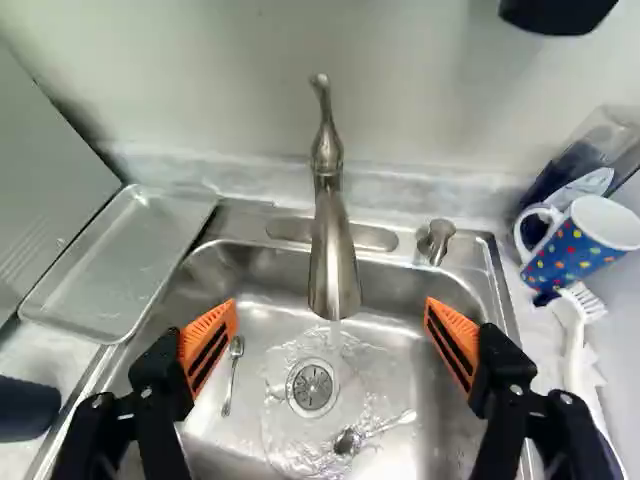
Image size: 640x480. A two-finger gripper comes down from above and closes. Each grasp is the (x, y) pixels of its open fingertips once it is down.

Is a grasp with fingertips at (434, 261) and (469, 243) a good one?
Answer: No

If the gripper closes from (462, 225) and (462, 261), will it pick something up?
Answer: No

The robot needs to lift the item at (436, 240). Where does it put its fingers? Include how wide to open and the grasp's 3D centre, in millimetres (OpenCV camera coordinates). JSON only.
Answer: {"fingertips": [[425, 221], [451, 255]], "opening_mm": 79, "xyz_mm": [188, -22, 412]}

